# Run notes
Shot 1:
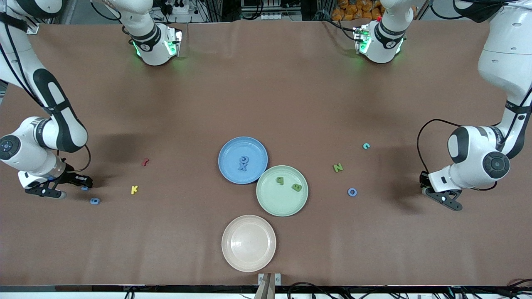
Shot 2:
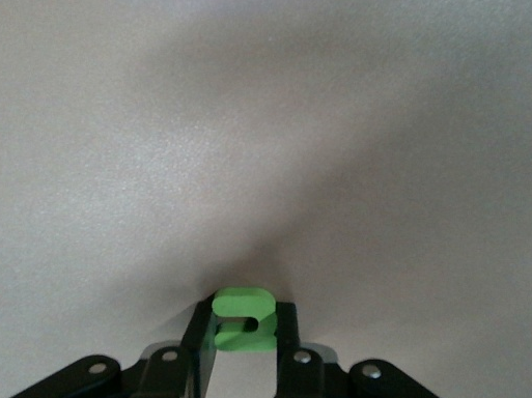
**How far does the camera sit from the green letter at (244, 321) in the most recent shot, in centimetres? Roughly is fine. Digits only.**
16

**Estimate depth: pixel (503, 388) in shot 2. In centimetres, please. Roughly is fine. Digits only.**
16

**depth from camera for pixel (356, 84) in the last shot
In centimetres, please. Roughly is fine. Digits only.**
14

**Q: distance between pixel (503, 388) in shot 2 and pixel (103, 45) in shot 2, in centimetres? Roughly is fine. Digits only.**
20

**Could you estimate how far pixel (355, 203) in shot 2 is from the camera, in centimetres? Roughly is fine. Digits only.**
15

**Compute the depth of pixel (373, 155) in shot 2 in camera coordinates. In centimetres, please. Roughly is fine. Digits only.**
14

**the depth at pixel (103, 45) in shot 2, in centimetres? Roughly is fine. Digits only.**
14

